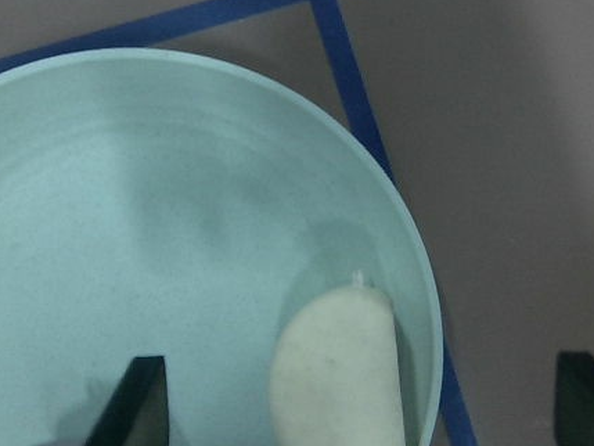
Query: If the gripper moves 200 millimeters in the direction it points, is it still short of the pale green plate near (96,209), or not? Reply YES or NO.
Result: NO
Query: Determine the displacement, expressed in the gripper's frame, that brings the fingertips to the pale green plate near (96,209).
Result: 0.085 meters to the left, 0.027 meters up, 0.064 meters forward
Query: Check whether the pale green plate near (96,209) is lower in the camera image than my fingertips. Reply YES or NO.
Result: NO
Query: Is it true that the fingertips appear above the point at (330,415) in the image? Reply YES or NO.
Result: YES
